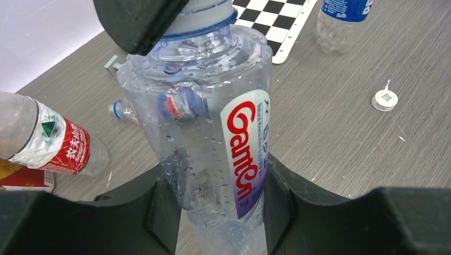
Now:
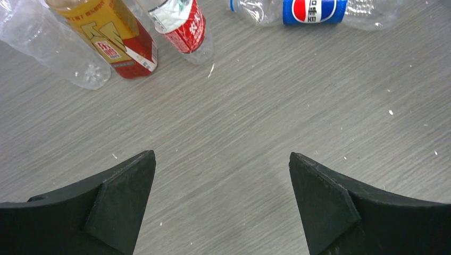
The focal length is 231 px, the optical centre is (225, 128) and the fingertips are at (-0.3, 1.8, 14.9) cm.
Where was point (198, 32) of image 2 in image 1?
[79, 153]
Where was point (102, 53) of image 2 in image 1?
out of view
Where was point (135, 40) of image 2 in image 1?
[16, 176]
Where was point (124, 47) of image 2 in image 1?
[2, 186]
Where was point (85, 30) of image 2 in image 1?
out of view
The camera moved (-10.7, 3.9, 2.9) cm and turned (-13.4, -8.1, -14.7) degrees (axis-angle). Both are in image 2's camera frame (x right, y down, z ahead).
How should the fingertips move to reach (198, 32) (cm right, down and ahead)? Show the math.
Same point in image 1: (79, 153)
Lens distortion: small
With the camera's turn undone = (79, 153) rotated by (13.4, 8.1, 14.7) degrees = (124, 67)
Shift in x = 124 − 198 = -74 px
Pixels from centre = 124 − 225 = -101 px
Depth = (focal length × move right − pixels from centre × move ahead) / shift = (231 × (-10.7) − (-101) × 2.9) / (-74) = (-2471.7 − (-292.9)) / (-74) = -2178.8 / (-74) = 29.4 cm
Right of the camera = (x − centre x) × depth / focal length = (198 − 225) × 29.4 / 231 = -3.4 cm
Down from the camera = (y − centre y) × depth / focal length = (32 − 128) × 29.4 / 231 = -12.2 cm
From the fingertips = (right, down, depth) − fingertips = (-3.4, -12.2, 29.4) − (-0.3, 1.8, 14.9) = (-3.1, -14.0, 14.5) cm
Is that point where the fingertips would close? no
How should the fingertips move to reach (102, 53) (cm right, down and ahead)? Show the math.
Same point in image 1: out of view, so can't triangulate
Depth by eye ≈ 29.9 cm
Right of the camera ≈ -16.1 cm
Down from the camera ≈ -9.7 cm
From the fingertips = (right, down, depth) − fingertips = (-16.1, -9.7, 29.9) − (-0.3, 1.8, 14.9) = (-15.8, -11.5, 15.0) cm
Is that point where the fingertips would close? no
